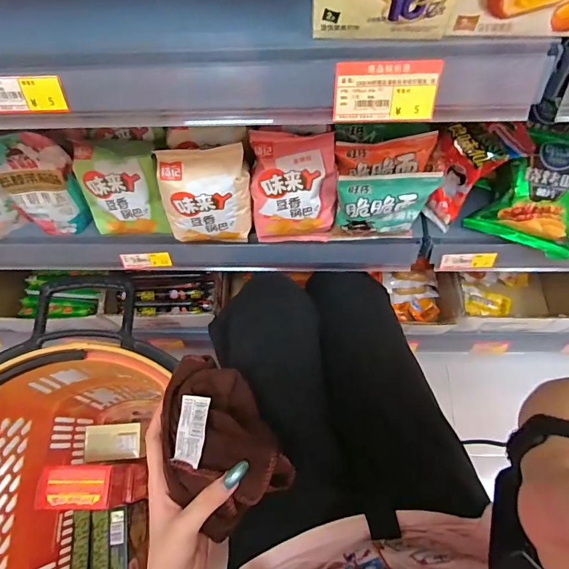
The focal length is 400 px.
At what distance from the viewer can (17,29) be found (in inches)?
13.70

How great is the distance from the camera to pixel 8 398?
23.35 inches

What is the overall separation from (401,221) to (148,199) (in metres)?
0.29

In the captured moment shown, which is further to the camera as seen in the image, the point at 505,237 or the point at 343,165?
the point at 505,237

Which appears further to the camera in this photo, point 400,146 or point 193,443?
point 400,146

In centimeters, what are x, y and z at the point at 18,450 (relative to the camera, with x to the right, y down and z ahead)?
(-41.8, 26.2, 61.2)

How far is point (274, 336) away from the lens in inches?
19.58

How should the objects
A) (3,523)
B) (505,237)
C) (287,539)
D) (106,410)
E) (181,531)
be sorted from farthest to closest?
(106,410) → (3,523) → (505,237) → (287,539) → (181,531)

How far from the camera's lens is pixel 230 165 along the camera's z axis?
411 millimetres

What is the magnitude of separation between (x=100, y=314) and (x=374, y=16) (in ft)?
2.05

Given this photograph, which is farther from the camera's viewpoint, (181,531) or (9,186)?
(9,186)

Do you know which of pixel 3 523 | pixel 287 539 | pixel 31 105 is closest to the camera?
pixel 31 105

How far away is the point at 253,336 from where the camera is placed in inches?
19.52

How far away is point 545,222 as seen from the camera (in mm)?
477

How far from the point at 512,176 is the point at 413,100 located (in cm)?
25.0

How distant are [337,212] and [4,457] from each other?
1.968 feet

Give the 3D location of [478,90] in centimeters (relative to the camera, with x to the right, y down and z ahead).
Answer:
(14.5, -14.5, 31.2)

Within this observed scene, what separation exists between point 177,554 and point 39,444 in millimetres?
478

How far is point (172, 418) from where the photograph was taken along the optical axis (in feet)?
1.10

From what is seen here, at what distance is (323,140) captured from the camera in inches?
17.05

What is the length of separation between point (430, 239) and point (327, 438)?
275 mm

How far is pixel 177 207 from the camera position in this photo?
0.43 metres

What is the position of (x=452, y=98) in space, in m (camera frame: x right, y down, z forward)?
(0.129, -0.143, 0.318)
